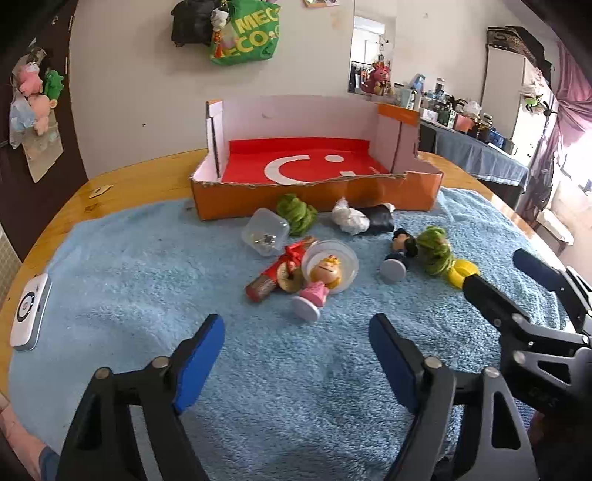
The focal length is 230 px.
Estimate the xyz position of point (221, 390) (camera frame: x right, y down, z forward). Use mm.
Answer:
(-42, 74, 106)

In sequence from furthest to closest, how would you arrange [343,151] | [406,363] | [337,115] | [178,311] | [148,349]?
[343,151]
[337,115]
[178,311]
[148,349]
[406,363]

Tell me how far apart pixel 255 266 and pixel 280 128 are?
0.284m

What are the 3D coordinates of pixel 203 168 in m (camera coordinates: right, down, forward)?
(-0.102, -0.097, 0.221)

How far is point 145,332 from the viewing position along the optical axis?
12.5 centimetres

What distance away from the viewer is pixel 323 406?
104 mm

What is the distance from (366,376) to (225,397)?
82 mm

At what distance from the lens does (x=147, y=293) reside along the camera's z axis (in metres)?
0.150

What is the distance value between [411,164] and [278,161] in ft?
0.672

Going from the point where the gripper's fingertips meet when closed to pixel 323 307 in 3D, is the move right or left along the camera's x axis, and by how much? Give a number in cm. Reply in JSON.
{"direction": "right", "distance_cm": 1.9}

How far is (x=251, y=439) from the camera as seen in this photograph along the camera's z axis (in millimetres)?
87

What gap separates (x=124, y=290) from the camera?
14.9cm

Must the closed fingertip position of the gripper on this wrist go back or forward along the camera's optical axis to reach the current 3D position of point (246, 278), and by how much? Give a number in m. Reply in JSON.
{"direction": "forward", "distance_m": 0.038}

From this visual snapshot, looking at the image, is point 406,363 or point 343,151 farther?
point 343,151

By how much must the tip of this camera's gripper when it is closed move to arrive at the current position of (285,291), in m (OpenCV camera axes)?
(-0.008, -0.010, 0.030)

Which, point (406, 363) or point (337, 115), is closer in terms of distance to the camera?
point (406, 363)

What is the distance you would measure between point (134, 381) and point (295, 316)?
10.6 cm

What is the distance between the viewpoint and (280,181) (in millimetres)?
282

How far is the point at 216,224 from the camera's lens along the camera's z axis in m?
0.216

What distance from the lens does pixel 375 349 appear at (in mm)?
99

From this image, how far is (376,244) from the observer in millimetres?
200

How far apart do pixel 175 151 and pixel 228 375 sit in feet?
4.601

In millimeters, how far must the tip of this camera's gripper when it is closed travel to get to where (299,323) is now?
14

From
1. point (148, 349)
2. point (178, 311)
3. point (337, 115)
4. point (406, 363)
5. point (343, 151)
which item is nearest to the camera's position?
point (406, 363)

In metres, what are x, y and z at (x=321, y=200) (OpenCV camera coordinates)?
(0.023, -0.054, 0.212)

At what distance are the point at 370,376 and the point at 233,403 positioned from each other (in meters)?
0.080

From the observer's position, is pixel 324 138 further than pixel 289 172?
Yes
